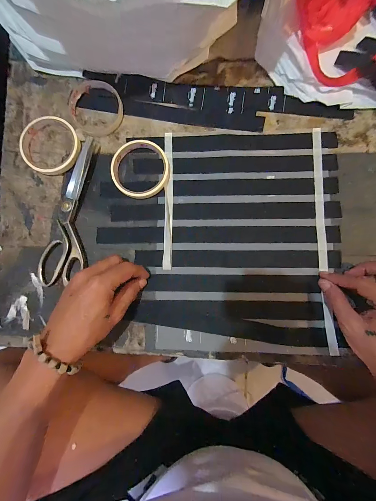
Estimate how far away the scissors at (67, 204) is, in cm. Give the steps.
Edge pixels: (94, 144), (42, 286)
Real span parallel to the image plane ≈ 23.1 cm
Span in pixels = √((94 − 42)² + (286 − 144)²) = 151 px
Focal length ≈ 220 px
Depth = focal length × real span ÷ span in pixels = 220 × 23.1 ÷ 151 = 33.7 cm
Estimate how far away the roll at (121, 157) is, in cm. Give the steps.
Edge pixels: (139, 139), (139, 199)
Real span parallel to the image plane ≈ 9.2 cm
Span in pixels = 199 − 139 = 60 px
Depth = focal length × real span ÷ span in pixels = 220 × 9.2 ÷ 60 = 33.7 cm
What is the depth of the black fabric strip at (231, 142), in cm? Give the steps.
Edge pixels: (156, 144), (338, 140)
Real span parallel to the image plane ≈ 28.3 cm
Span in pixels = √((338 − 156)² + (144 − 140)²) = 182 px
Depth = focal length × real span ÷ span in pixels = 220 × 28.3 ÷ 182 = 34.2 cm
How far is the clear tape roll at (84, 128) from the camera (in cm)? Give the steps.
Edge pixels: (95, 80), (95, 137)
Real span parallel to the image plane ≈ 9.1 cm
Span in pixels = 137 − 80 = 57 px
Depth = focal length × real span ÷ span in pixels = 220 × 9.1 ÷ 57 = 35.1 cm
